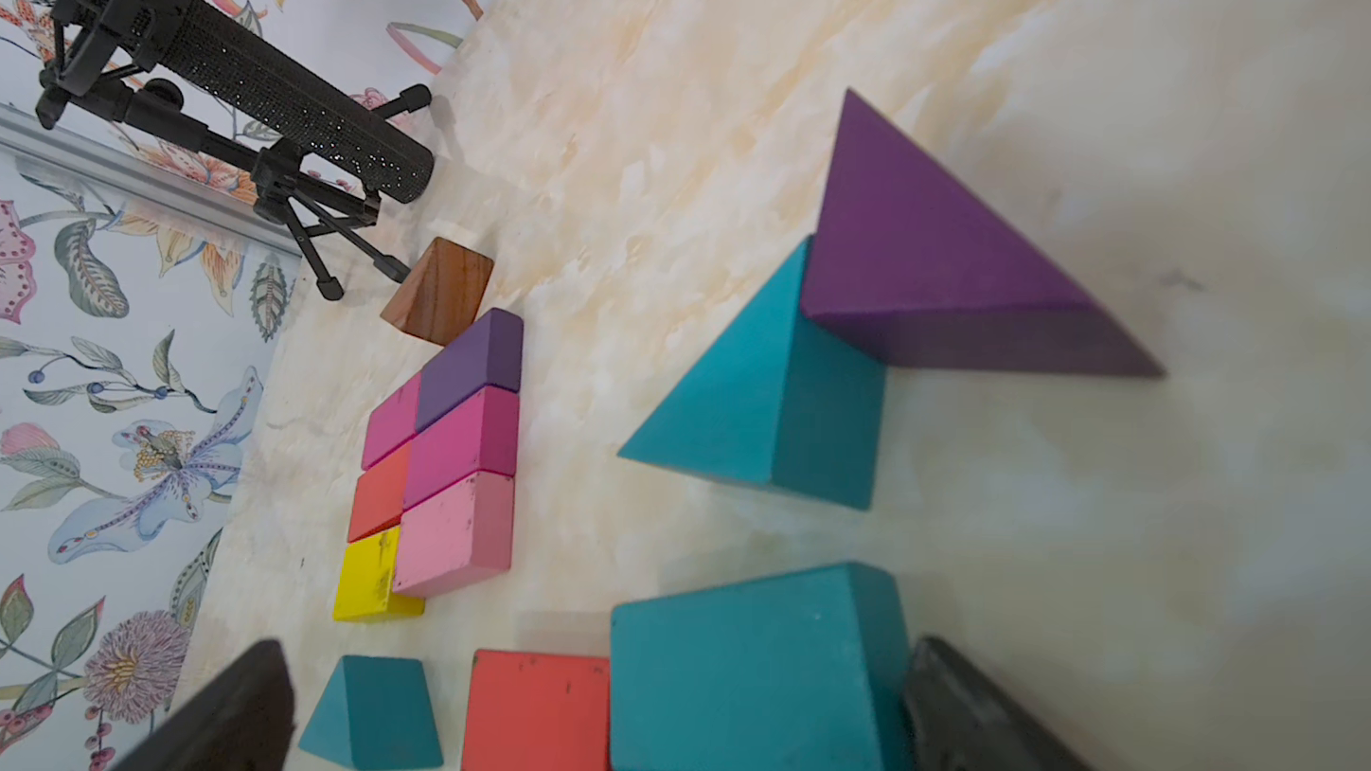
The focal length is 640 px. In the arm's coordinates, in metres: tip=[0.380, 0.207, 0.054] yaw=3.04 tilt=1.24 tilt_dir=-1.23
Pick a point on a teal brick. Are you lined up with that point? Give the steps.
Teal brick: at (752, 682)
Spot straight below the gripper: (736, 695)
Gap right in the picture ~ 0.004 m
Gap up in the picture ~ 0.001 m
Picture right, in the arm's axes = (cos(yaw), sin(yaw)) = (cos(3.04), sin(3.04)) = (-0.995, 0.101)
Picture up, in the arm's axes = (-sin(yaw), cos(yaw)) = (-0.101, -0.995)
Move = gap right * picture right + gap up * picture up = 0.004 * (-0.995, 0.101) + 0.001 * (-0.101, -0.995) = (-0.004, -0.001) m
Target = tip + move = (0.380, 0.207) + (-0.004, -0.001) = (0.376, 0.206) m
Distance to move = sqrt((-0.004)**2 + (-0.001)**2) = 0.004 m
Lined up (within 0.02 m)? 0.004 < 0.02, so yes
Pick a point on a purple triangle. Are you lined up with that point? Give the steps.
Purple triangle: at (919, 258)
Spot straight below the gripper: (736, 695)
Gap right in the picture ~ 0.054 m
Gap up in the picture ~ 0.050 m
Picture right, in the arm's axes = (cos(yaw), sin(yaw)) = (cos(3.04), sin(3.04)) = (-0.995, 0.101)
Picture up, in the arm's axes = (-sin(yaw), cos(yaw)) = (-0.101, -0.995)
Move = gap right * picture right + gap up * picture up = 0.054 * (-0.995, 0.101) + 0.050 * (-0.101, -0.995) = (-0.059, -0.044) m
Target = tip + move = (0.380, 0.207) + (-0.059, -0.044) = (0.321, 0.163) m
Distance to move = sqrt((-0.059)**2 + (-0.044)**2) = 0.074 m
Lined up (within 0.02 m)? 0.074 >= 0.02, so no
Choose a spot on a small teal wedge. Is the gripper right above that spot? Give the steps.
Small teal wedge: at (373, 717)
Spot straight below the gripper: (736, 695)
Gap right in the picture ~ -0.145 m
Gap up in the picture ~ 0.000 m
Picture right, in the arm's axes = (cos(yaw), sin(yaw)) = (cos(3.04), sin(3.04)) = (-0.995, 0.101)
Picture up, in the arm's axes = (-sin(yaw), cos(yaw)) = (-0.101, -0.995)
Move = gap right * picture right + gap up * picture up = -0.145 * (-0.995, 0.101) + 0.000 * (-0.101, -0.995) = (0.144, -0.015) m
Target = tip + move = (0.380, 0.207) + (0.144, -0.015) = (0.524, 0.192) m
Distance to move = sqrt(0.144**2 + (-0.015)**2) = 0.145 m
Lined up (within 0.02 m)? 0.145 >= 0.02, so no
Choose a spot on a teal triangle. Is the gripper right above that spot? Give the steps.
Teal triangle: at (752, 396)
Spot straight below the gripper: (736, 695)
Gap right in the picture ~ 0.022 m
Gap up in the picture ~ 0.040 m
Picture right, in the arm's axes = (cos(yaw), sin(yaw)) = (cos(3.04), sin(3.04)) = (-0.995, 0.101)
Picture up, in the arm's axes = (-sin(yaw), cos(yaw)) = (-0.101, -0.995)
Move = gap right * picture right + gap up * picture up = 0.022 * (-0.995, 0.101) + 0.040 * (-0.101, -0.995) = (-0.026, -0.038) m
Target = tip + move = (0.380, 0.207) + (-0.026, -0.038) = (0.354, 0.169) m
Distance to move = sqrt((-0.026)**2 + (-0.038)**2) = 0.046 m
Lined up (within 0.02 m)? 0.046 >= 0.02, so no
